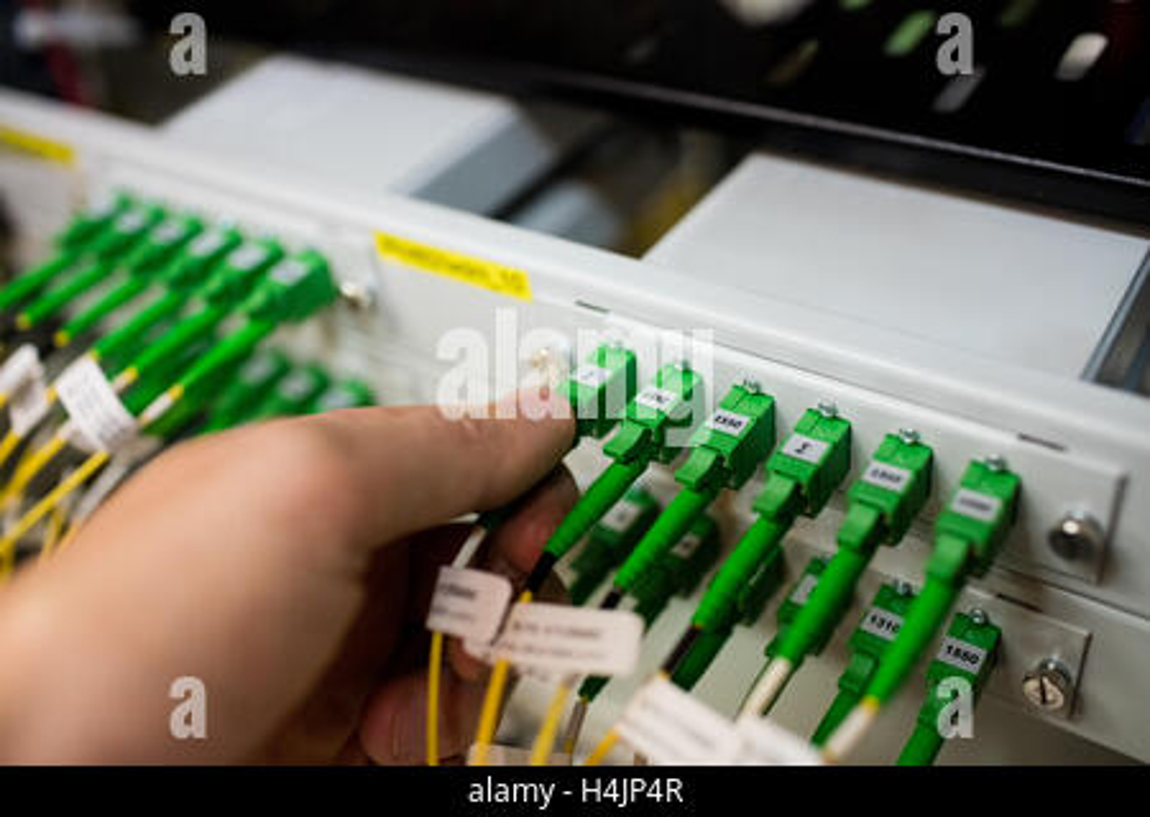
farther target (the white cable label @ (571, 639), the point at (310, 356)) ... point at (310, 356)
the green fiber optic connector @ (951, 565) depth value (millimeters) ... 297
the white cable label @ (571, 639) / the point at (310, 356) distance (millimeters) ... 153
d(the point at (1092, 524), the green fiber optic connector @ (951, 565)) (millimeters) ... 32
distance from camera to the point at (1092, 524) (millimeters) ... 309
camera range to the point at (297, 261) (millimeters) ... 398
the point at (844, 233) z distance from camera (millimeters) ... 373
